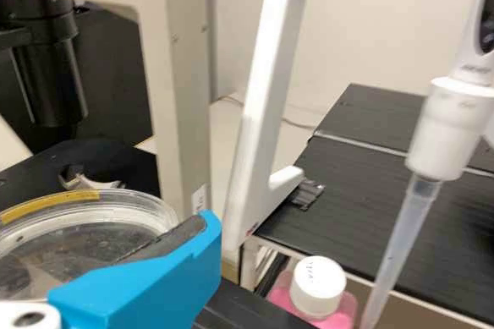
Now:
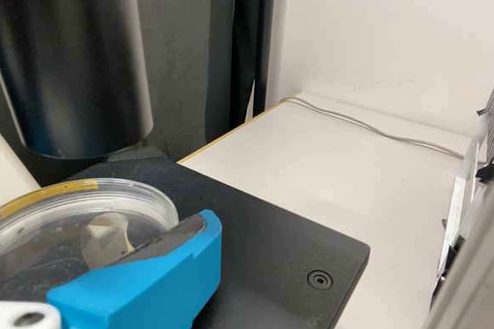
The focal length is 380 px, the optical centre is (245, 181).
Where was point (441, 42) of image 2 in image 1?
[328, 52]
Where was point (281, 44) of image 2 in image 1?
[215, 54]
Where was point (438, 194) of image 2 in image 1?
hidden
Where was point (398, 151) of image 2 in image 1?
[300, 135]
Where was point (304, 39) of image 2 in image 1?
[232, 50]
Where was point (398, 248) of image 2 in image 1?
hidden
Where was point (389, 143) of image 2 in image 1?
[295, 129]
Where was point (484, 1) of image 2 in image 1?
[353, 21]
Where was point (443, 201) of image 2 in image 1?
hidden
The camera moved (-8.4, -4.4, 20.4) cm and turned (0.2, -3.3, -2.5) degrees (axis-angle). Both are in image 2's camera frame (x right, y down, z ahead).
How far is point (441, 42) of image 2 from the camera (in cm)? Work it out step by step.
Same point in image 1: (328, 52)
Lens distortion: small
Corrected for the turn = (328, 52) rotated by (-0.2, 3.3, 2.5) degrees = (357, 56)
Parallax in x = 357 - 441 = -84 px
Pixels from centre = 357 - 245 = 112 px
Depth = (focal length * move right - pixels from centre * move ahead) / parallax = (380 * (-8.4) - 112 * 20.4) / (-84) = (-3192 - 2284.8) / (-84) = -5476.8 / (-84) = 65.2 cm
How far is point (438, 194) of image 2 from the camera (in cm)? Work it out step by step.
Same point in image 1: hidden, so can't triangulate
Depth ≈ 56.6 cm
